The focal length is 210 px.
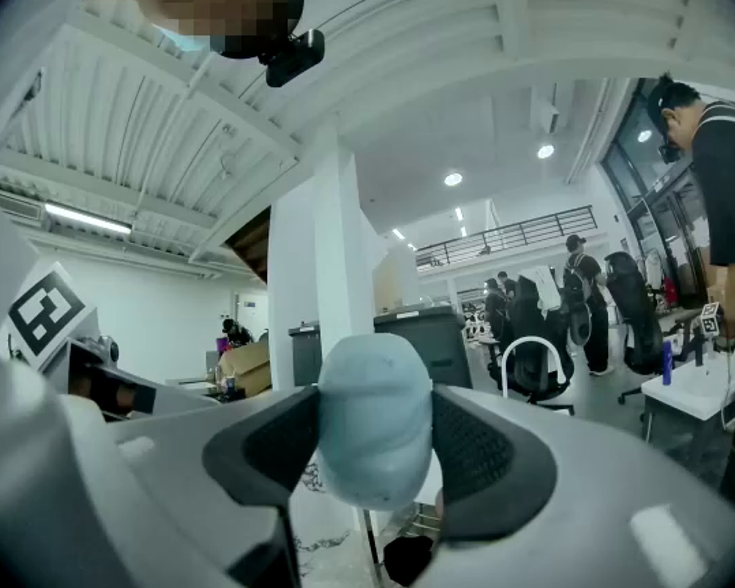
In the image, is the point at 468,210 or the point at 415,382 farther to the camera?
the point at 468,210

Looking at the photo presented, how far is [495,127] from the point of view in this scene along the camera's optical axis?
135.33 inches

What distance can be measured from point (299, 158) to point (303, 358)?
160.9 centimetres

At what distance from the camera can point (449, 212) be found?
6038 millimetres

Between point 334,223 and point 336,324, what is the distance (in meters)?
0.573

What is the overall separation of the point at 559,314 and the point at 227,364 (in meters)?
2.612

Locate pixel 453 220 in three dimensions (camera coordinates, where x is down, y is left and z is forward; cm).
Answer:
(-232.0, -270.9, 594.9)

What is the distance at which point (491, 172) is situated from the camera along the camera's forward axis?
4.685 m

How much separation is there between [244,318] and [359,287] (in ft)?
12.753

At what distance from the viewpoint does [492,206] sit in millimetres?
5292

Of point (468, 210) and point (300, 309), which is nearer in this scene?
point (300, 309)

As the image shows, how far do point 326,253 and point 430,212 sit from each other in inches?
239.95

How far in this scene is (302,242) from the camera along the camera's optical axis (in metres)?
1.988

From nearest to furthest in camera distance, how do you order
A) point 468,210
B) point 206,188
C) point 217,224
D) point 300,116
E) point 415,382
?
point 415,382, point 300,116, point 206,188, point 217,224, point 468,210

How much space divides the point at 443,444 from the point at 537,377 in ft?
4.824

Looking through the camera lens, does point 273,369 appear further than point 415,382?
Yes

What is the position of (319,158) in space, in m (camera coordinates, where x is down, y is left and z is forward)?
(-0.970, 0.352, 1.300)

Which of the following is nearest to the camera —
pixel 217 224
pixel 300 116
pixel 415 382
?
pixel 415 382

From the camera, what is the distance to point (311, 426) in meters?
0.085

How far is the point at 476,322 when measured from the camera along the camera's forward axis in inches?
178.68

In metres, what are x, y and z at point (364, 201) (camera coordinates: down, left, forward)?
(-2.934, 0.100, 6.142)

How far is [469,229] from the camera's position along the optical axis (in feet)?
18.744

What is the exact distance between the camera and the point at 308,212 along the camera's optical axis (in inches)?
83.28
